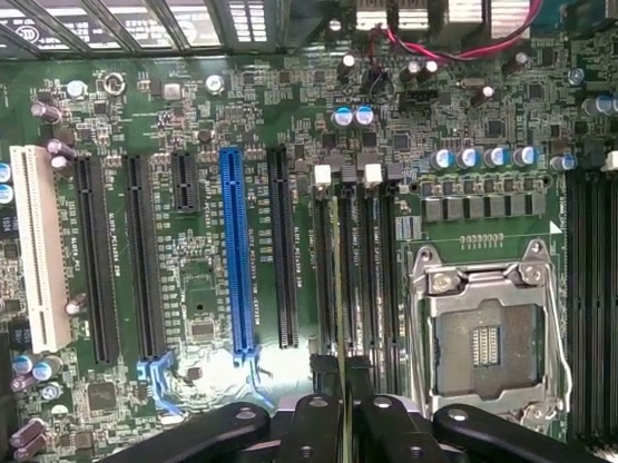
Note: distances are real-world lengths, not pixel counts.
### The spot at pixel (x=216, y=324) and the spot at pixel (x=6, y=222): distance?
It comes to 0.100 m.

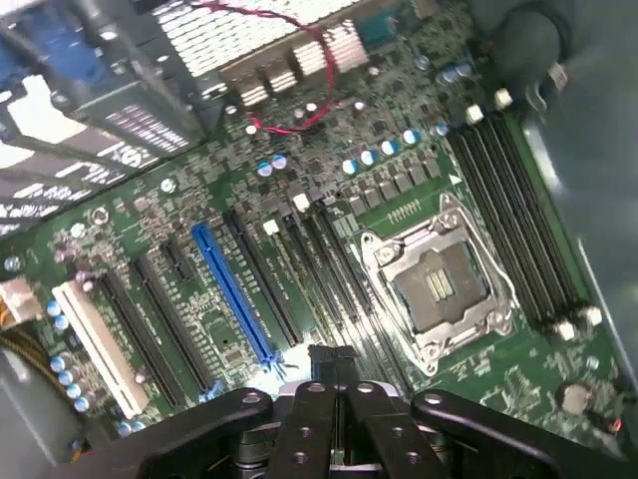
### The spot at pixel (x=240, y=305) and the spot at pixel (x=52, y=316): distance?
It comes to 0.112 m.

